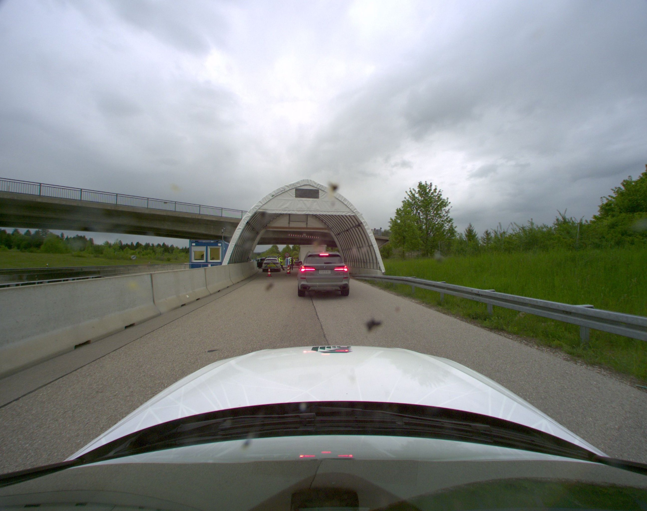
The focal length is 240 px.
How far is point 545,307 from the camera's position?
436 cm

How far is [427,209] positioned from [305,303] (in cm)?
2669

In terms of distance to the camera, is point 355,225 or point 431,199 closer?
point 355,225

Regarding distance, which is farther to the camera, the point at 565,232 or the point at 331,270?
the point at 565,232

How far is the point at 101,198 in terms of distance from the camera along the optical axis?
932 inches

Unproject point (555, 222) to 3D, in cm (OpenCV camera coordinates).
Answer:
(1451, -199, 1548)

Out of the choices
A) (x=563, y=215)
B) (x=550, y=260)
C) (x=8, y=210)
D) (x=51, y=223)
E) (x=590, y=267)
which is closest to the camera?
(x=590, y=267)

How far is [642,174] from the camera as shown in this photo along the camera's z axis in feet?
47.3

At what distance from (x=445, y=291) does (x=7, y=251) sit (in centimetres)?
9892

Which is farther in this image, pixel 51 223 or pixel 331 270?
pixel 51 223

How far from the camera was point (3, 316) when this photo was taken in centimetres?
336

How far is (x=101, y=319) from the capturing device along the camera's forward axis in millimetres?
4913

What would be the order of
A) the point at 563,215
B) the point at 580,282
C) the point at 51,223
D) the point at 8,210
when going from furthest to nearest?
the point at 51,223, the point at 8,210, the point at 563,215, the point at 580,282

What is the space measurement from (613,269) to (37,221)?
142ft

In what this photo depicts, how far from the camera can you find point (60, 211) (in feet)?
76.4

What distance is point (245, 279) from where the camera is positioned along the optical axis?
1671cm

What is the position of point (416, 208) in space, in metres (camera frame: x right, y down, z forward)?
(11.80, -5.94, 32.33)

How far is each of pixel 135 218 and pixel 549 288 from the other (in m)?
34.1

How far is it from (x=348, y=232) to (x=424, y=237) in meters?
13.8

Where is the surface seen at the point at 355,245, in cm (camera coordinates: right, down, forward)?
(247, -75, 2189)

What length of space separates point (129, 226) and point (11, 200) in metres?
9.97

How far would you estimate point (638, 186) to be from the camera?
1297 centimetres

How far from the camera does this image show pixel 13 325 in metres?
3.48
